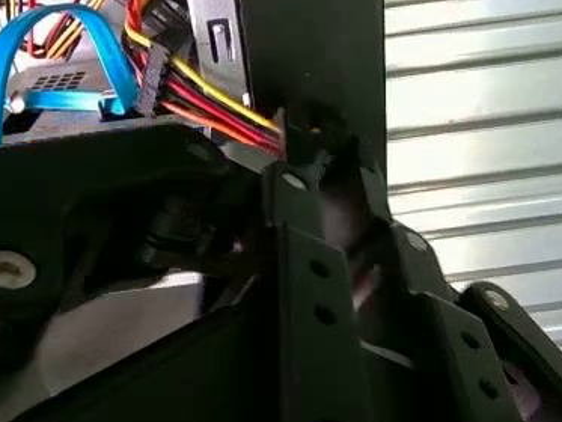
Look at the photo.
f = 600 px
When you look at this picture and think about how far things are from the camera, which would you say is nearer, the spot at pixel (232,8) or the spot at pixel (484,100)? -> The spot at pixel (232,8).
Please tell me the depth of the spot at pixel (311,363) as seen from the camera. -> 3.0 in.
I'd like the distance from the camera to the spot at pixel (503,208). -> 15.7 in.
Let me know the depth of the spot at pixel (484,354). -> 3.7 in.
